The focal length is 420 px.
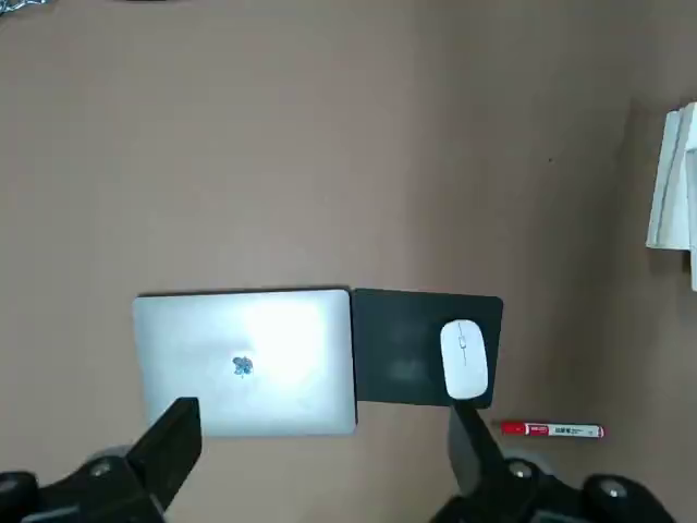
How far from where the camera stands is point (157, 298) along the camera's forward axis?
0.59 meters

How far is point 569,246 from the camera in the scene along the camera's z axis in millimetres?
563

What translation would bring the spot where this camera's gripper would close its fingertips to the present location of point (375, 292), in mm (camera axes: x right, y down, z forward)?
(42, -16, 424)

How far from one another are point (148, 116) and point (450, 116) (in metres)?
0.40

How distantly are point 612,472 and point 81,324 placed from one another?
2.625ft

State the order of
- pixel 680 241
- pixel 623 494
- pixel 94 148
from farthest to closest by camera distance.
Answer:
1. pixel 94 148
2. pixel 680 241
3. pixel 623 494

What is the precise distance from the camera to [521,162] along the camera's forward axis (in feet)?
1.80

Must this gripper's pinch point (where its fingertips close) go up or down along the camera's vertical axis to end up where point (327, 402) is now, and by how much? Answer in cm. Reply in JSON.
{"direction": "down", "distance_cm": 14.1}

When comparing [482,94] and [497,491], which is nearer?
[497,491]

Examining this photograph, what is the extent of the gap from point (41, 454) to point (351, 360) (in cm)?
50.1

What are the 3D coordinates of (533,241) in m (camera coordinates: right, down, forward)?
(0.244, -0.035, 0.564)

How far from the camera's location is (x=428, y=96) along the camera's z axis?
1.774ft

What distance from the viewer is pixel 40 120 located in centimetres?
56.4

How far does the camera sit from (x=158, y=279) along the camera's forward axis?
59.1cm

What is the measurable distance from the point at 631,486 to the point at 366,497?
0.62 m

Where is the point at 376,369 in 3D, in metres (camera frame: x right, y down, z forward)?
(0.036, 0.144, 0.597)

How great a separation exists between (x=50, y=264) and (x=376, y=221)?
0.46m

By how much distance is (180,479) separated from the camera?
12.5 centimetres

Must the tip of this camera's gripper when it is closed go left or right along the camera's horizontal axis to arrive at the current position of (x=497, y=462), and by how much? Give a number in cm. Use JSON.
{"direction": "right", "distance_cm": 4.4}

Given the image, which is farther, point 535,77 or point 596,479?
point 535,77

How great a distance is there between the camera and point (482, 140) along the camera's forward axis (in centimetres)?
54.6

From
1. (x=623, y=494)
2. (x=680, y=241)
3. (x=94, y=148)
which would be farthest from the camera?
(x=94, y=148)

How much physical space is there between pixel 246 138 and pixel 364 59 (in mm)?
183

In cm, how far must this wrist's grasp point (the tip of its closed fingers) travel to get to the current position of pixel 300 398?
46.6

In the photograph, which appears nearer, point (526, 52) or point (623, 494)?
point (623, 494)

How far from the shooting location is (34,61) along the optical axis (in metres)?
0.55

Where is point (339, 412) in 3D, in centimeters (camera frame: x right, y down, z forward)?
(-1.6, 20.6, 60.0)
